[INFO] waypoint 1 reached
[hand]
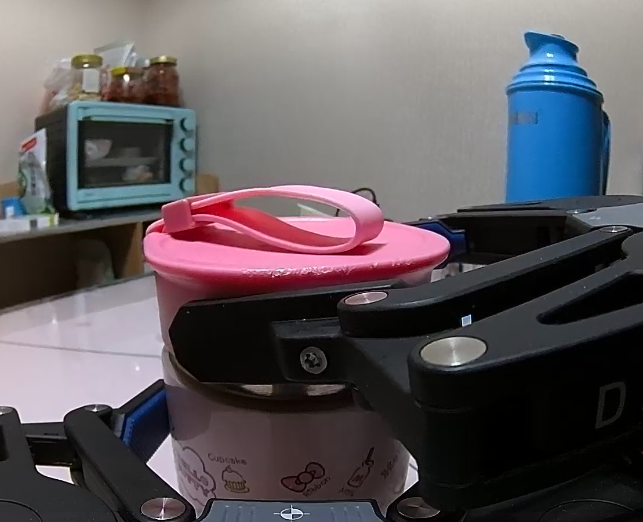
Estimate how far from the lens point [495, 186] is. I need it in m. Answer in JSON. {"answer_m": 0.896}
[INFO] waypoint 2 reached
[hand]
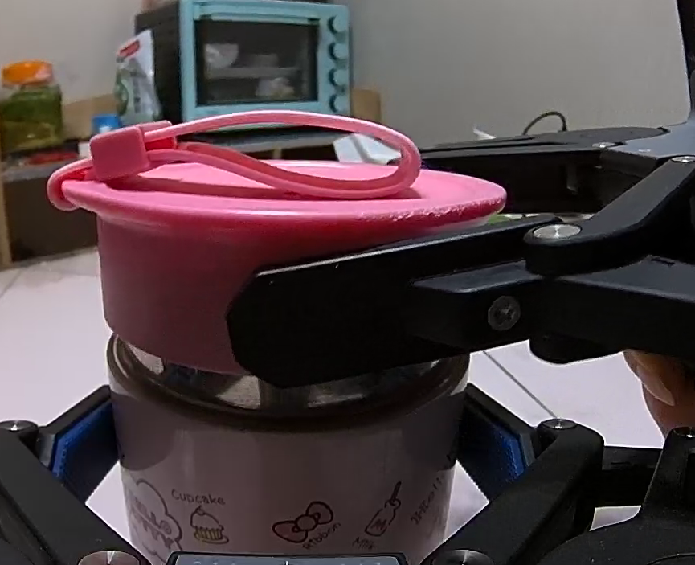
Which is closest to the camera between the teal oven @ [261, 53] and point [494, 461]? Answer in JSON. {"answer": "point [494, 461]"}
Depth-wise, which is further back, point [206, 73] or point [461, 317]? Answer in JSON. {"answer": "point [206, 73]"}
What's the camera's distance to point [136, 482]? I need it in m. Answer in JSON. {"answer_m": 0.107}
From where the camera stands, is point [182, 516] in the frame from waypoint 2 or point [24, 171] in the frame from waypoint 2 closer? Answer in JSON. {"answer": "point [182, 516] in the frame from waypoint 2"}
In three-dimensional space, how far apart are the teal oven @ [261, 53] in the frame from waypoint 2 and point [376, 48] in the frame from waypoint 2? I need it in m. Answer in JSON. {"answer_m": 0.268}
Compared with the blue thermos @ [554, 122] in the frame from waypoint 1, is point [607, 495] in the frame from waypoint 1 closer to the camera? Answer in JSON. {"answer": true}
